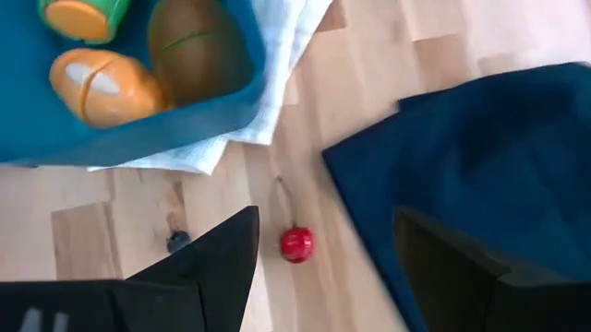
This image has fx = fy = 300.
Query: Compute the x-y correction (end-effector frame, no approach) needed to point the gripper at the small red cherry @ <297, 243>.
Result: Pointing the fingers straight at the small red cherry @ <297, 243> calls for a shift of 13mm left and 51mm down.
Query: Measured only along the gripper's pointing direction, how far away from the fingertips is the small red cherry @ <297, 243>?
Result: The forward distance from the fingertips along the approach axis to the small red cherry @ <297, 243> is 57mm.
